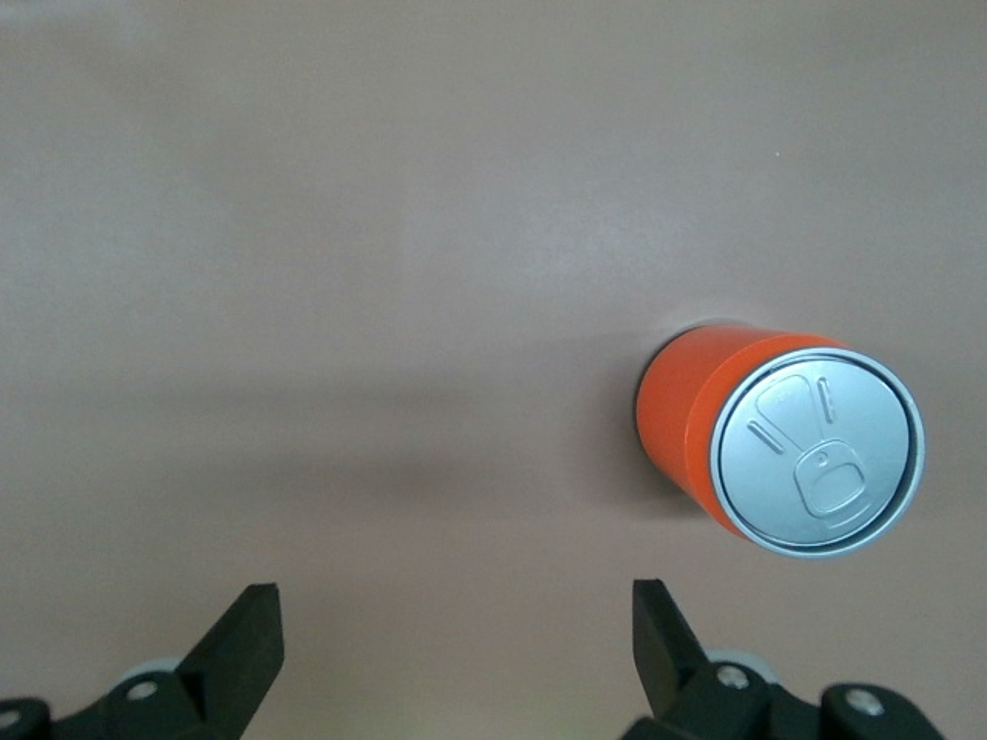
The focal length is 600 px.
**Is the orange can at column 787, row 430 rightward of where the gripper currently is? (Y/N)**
Y

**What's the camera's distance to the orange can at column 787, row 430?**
Approx. 44.4cm

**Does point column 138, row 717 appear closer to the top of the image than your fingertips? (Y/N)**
N

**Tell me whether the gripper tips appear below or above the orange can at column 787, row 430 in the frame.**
Below

